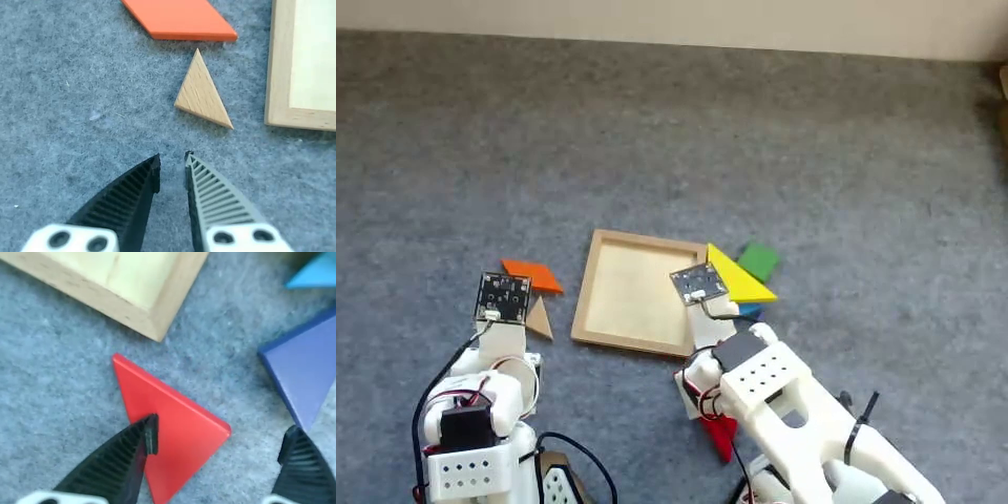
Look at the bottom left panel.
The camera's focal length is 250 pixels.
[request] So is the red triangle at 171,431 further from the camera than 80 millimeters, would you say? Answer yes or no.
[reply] Yes
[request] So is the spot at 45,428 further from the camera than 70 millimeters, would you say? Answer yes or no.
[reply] Yes
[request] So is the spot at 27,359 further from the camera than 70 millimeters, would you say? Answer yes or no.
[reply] Yes
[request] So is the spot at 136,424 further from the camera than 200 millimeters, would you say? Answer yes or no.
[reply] No
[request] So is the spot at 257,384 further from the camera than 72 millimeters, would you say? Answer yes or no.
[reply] Yes
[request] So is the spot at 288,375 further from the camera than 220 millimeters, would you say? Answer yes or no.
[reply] No
